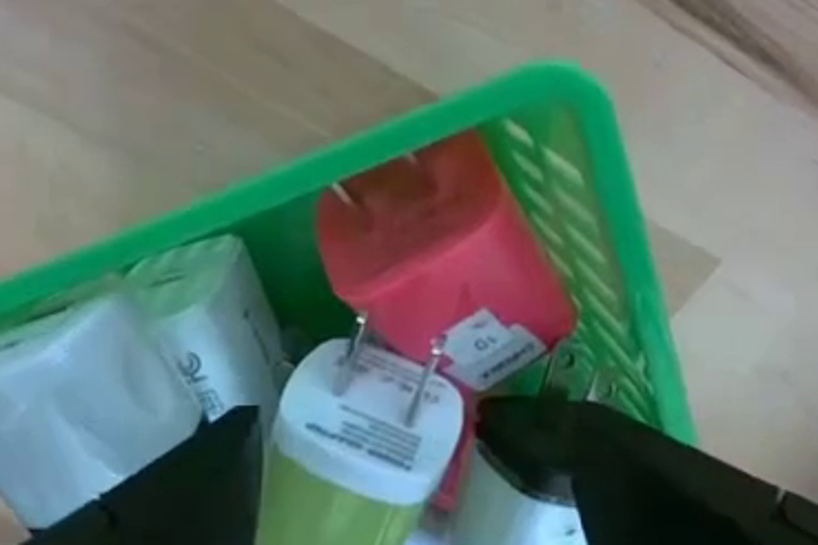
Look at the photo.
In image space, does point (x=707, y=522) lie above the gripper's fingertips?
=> No.
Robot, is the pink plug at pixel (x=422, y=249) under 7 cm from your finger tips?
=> Yes.
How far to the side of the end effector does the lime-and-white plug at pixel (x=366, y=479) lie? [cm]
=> 1.0 cm to the left.
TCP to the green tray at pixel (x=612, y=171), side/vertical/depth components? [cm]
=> 2.2 cm to the right, 4.1 cm up, 0.0 cm forward.
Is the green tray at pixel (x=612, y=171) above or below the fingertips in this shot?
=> Above.
